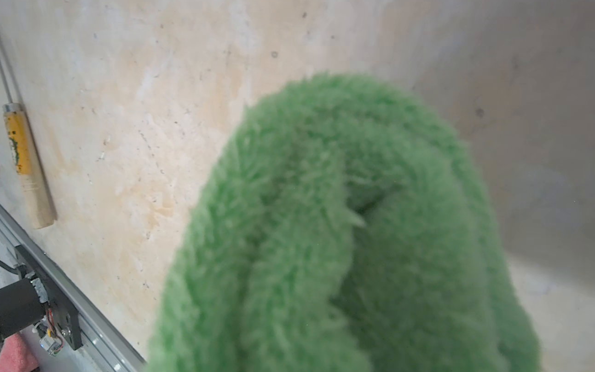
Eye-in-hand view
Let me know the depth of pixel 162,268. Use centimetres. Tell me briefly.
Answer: The camera is separated from pixel 162,268 by 23.9 cm.
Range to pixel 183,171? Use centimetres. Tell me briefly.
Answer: In this image, the depth of pixel 183,171 is roughly 19.3 cm.
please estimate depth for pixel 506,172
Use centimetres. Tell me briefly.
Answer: The estimated depth of pixel 506,172 from the camera is 10.7 cm.
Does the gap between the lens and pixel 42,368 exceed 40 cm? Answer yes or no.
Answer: yes
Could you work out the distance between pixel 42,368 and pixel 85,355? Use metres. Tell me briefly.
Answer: In the real scene, pixel 42,368 and pixel 85,355 are separated by 0.332 m, point to point.
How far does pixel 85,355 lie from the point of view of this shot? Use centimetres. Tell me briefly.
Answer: Measured from the camera, pixel 85,355 is 39.0 cm away.
